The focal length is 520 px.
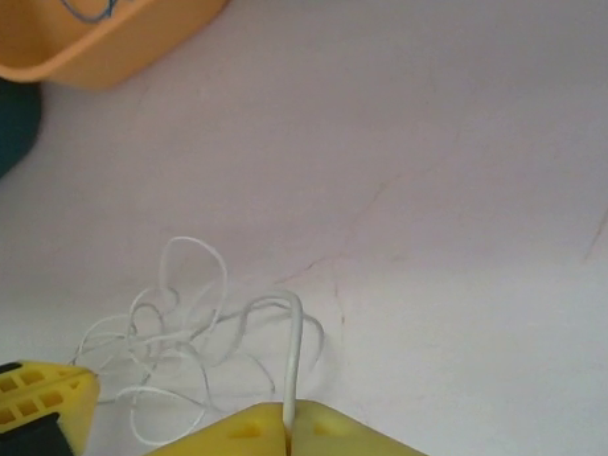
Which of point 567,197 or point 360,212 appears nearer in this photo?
point 567,197

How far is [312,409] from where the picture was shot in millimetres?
86

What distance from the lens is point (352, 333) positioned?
28.1 cm

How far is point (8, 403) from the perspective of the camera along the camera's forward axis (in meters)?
0.238

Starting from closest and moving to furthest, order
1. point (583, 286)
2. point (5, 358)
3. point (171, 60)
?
point (583, 286) → point (171, 60) → point (5, 358)

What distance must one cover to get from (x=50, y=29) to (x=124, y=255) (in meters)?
0.161

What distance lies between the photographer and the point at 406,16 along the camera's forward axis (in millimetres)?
281

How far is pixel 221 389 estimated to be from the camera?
0.302 metres

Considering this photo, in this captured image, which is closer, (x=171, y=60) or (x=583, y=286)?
(x=583, y=286)

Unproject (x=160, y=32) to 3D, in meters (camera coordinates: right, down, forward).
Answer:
(-0.080, -0.109, 0.289)

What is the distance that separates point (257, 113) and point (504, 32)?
0.136m

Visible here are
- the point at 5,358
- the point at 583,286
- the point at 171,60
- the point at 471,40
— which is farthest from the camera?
the point at 5,358

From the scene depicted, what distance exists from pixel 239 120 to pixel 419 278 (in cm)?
13.7

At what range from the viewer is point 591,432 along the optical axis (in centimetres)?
24.5

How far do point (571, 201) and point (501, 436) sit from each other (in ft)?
0.393

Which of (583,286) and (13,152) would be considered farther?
(13,152)

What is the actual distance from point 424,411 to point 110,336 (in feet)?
0.649

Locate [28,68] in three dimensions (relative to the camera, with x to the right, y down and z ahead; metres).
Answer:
(-0.148, -0.086, 0.274)

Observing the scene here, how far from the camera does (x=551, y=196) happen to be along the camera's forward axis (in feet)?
0.839

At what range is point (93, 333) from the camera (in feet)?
1.084

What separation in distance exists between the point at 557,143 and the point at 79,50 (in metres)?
0.243

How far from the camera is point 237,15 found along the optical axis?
0.310 meters

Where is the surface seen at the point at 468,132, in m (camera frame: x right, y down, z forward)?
(0.083, -0.048, 0.268)
